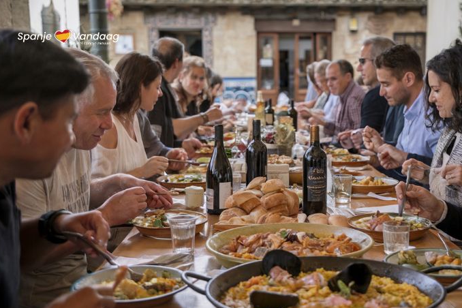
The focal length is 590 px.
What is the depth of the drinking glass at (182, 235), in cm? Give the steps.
Edge pixels: (182, 214), (182, 253)
Physical size: about 12.3 cm
Apparent size = 253 - 214 = 39 px
Depth = focal length * physical size / apparent size = 590 * 12.3 / 39 = 186.1 cm
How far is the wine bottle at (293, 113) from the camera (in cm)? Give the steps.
Edge pixels: (292, 99), (296, 131)
Physical size: about 34.5 cm
Apparent size = sqrt((296 - 292)^2 + (131 - 99)^2) = 32 px
Depth = focal length * physical size / apparent size = 590 * 34.5 / 32 = 636.1 cm
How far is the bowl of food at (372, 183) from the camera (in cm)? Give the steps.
Edge pixels: (352, 183), (397, 183)
Physical size: about 23.3 cm
Apparent size = 397 - 352 = 45 px
Depth = focal length * physical size / apparent size = 590 * 23.3 / 45 = 305.5 cm
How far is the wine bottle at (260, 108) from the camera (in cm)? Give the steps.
Edge pixels: (261, 91), (261, 124)
Physical size: about 31.2 cm
Apparent size = 124 - 91 = 33 px
Depth = focal length * physical size / apparent size = 590 * 31.2 / 33 = 557.8 cm
